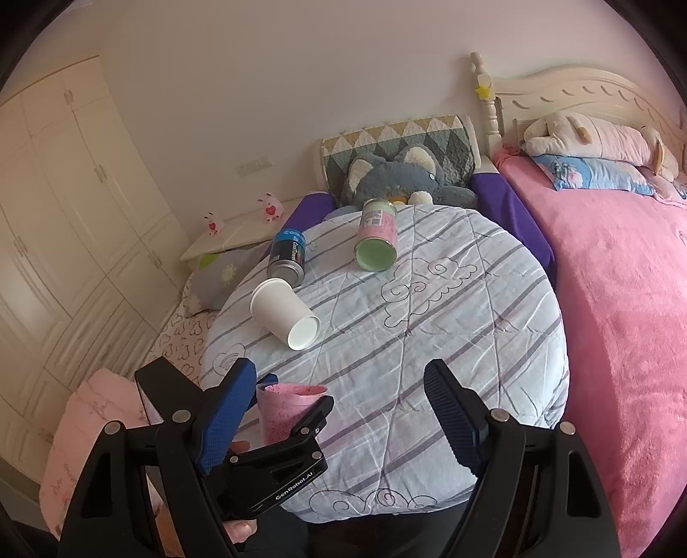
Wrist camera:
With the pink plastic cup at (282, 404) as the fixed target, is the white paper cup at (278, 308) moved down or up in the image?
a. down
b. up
a. down
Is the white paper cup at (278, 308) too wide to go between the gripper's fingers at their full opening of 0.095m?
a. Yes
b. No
b. No
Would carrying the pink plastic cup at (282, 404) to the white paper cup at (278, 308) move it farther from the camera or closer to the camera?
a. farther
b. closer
a. farther
